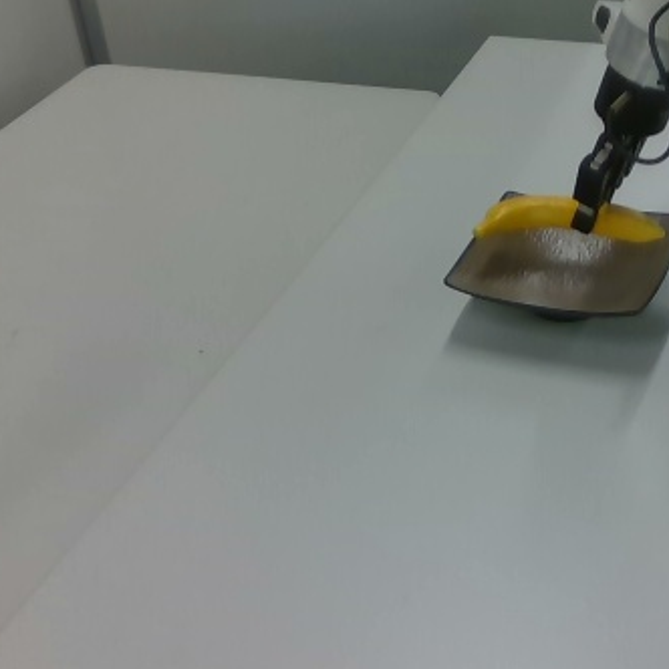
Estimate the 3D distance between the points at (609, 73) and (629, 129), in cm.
5.7
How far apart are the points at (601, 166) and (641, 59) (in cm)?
10.8
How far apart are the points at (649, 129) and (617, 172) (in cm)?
5.8
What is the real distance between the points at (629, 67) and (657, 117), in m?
0.063
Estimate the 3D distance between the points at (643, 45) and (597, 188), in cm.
14.8
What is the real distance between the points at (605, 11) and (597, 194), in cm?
17.6
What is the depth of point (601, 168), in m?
1.186
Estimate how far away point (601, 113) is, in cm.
119.3
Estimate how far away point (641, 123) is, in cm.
118.0
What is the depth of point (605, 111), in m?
1.189
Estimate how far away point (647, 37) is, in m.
1.119
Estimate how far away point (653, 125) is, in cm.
118.5
